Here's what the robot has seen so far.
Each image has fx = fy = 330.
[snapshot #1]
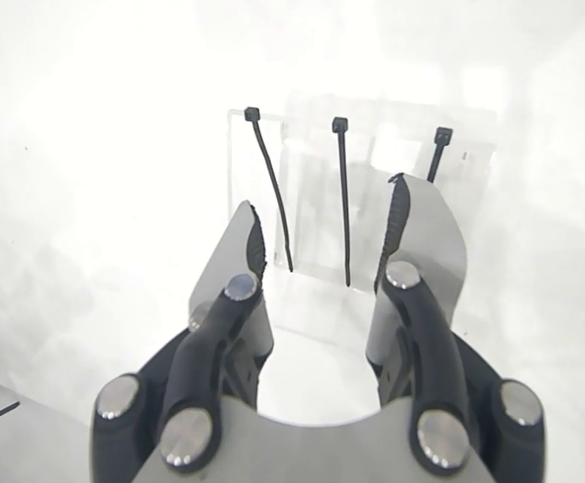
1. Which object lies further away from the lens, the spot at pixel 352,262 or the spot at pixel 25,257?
The spot at pixel 25,257 sits farther back.
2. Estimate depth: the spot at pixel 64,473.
It's roughly 311.8 cm from the lens.
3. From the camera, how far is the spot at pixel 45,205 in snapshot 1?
Approximately 25.0 cm.
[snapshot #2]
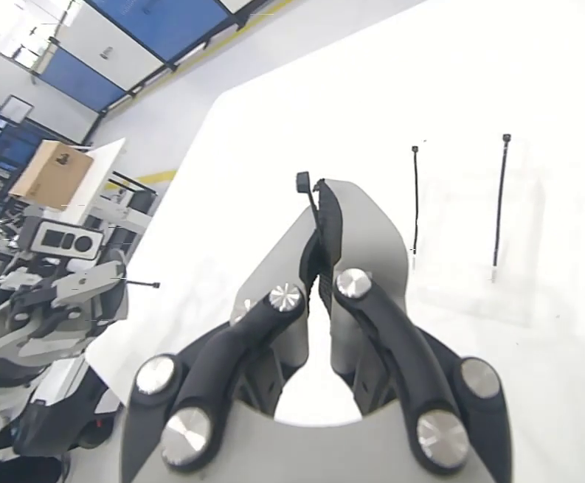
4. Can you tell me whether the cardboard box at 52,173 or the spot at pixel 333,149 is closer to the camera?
The spot at pixel 333,149, I think.
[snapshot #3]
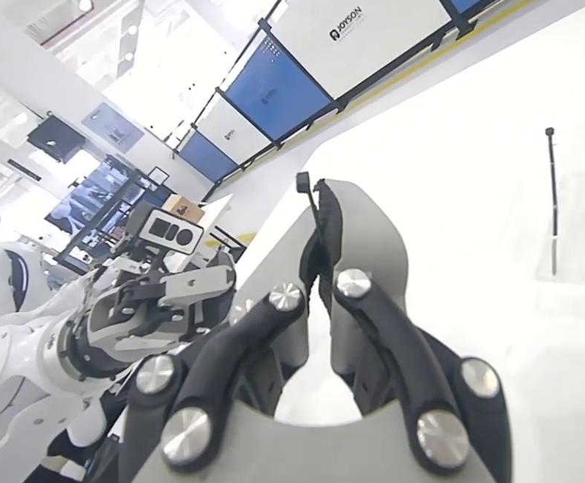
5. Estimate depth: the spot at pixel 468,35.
187.2 cm, roughly.
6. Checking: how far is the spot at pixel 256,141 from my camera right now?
Roughly 430.5 cm from the viewpoint.
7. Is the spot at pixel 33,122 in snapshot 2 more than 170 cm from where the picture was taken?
Yes.
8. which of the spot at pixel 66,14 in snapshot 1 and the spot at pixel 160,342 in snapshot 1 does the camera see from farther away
The spot at pixel 160,342 in snapshot 1 lies farther out.
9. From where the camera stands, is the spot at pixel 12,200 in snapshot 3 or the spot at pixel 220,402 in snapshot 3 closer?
Pretty sure it's the spot at pixel 220,402 in snapshot 3.
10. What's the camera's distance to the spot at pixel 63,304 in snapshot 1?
I'd estimate 29.9 cm.
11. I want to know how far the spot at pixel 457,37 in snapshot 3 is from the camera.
Around 197.5 cm.
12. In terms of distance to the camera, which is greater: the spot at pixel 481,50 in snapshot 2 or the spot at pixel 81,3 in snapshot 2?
The spot at pixel 81,3 in snapshot 2 is the farther one.
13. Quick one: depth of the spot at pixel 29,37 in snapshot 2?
Roughly 388.8 cm from the viewpoint.
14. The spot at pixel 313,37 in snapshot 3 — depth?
Close to 258.9 cm.
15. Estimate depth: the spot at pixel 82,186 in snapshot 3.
Somewhere near 390.2 cm.
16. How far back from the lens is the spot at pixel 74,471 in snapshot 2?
It's roughly 193.8 cm from the lens.
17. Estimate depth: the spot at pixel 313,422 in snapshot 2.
The camera is 28.2 cm from the spot at pixel 313,422 in snapshot 2.
